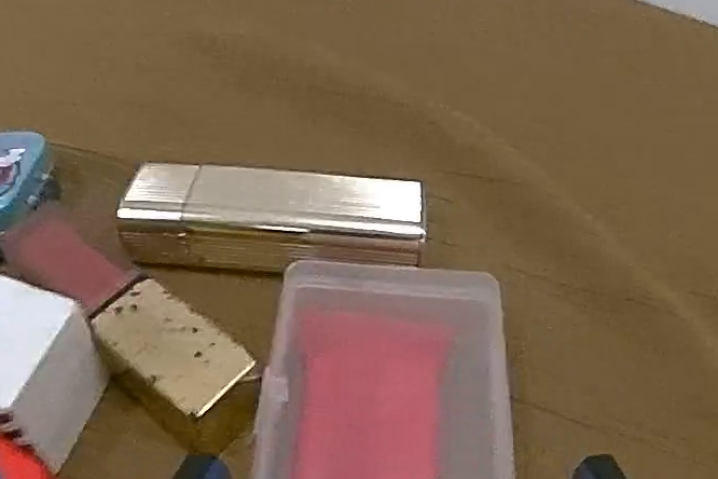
Operator: To push the small gold block at (173,365) out of the shot without it ever being centred, should the camera turn right or left?
Robot: right
Operator: Turn this picture through a full turn: is the small gold block at (173,365) then on the right or left of it?
Robot: left
Operator: If you cut out the pink insert at (383,420) and the white cube at (15,365) and pasted them in a row reversing their left-to-right order, which would be leftmost, the white cube at (15,365) or the pink insert at (383,420)?
Robot: the pink insert
